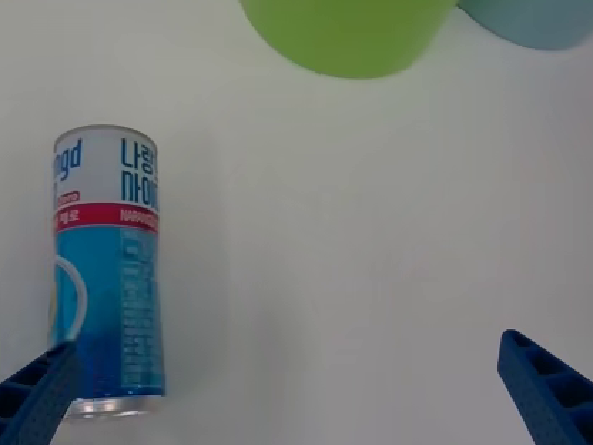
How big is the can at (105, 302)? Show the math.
True size ≈ 13.3 cm
Edge pixels: (100, 124), (109, 412)
Apparent size = √((109 - 100)² + (412 - 124)²) = 288 px
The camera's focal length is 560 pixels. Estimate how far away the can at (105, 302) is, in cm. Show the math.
Depth = focal length · true size / apparent size = 560 · 13.3 / 288 = 25.9 cm
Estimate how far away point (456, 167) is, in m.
0.37
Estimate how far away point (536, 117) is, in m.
0.41
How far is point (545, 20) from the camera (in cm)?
41.4
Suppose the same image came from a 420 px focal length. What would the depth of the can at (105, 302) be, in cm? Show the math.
Depth = focal length · true size / apparent size = 420 · 13.3 / 288 = 19.4 cm
